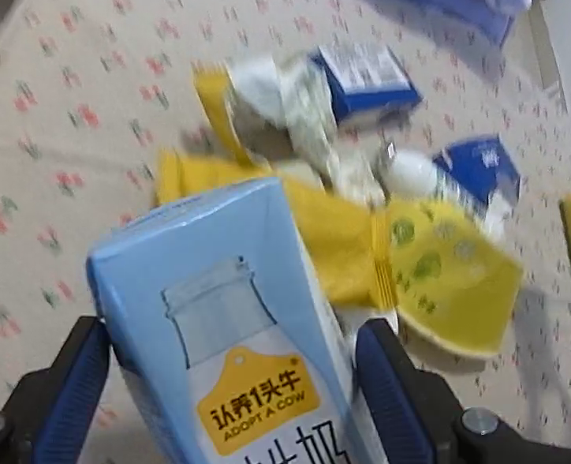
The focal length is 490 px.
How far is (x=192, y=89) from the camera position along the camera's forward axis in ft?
0.991

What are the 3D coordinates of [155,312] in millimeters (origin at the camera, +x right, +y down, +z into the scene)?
(-26, 16, 93)

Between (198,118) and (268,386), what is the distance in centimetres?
22.6

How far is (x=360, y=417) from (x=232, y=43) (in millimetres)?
301

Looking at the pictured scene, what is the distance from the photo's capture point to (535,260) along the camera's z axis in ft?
1.375

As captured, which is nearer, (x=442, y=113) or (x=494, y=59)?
(x=442, y=113)

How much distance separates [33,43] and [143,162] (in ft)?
0.388

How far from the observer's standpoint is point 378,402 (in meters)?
0.098

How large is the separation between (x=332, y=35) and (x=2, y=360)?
0.359 meters

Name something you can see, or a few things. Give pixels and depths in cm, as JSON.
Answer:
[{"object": "milk carton", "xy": [251, 405], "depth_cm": 9.8}]

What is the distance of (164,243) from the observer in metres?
0.095

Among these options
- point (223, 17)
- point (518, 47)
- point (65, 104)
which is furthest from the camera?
point (518, 47)

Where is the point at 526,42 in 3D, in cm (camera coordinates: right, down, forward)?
(98.0, -73.2, 166.5)

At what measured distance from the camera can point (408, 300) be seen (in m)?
0.283

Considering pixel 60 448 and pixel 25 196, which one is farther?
pixel 25 196

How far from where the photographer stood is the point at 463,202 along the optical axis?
33.2 centimetres

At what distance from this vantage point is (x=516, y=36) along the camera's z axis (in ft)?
5.376

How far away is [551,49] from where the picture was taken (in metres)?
1.561
